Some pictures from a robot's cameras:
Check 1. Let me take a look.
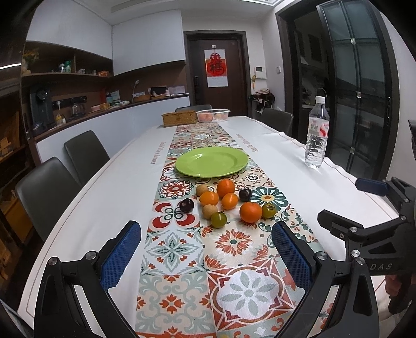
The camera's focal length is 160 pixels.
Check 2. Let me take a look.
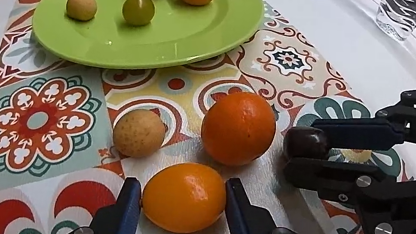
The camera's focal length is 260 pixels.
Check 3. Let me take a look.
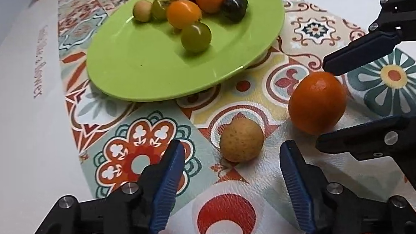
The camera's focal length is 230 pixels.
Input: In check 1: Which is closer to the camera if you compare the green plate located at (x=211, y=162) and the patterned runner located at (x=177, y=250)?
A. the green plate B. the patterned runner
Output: B
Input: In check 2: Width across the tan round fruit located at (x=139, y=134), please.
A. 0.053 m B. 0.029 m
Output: B
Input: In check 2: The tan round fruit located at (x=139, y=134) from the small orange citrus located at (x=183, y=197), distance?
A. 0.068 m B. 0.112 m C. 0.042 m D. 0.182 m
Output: C
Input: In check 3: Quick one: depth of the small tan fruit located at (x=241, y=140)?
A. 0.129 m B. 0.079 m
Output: A
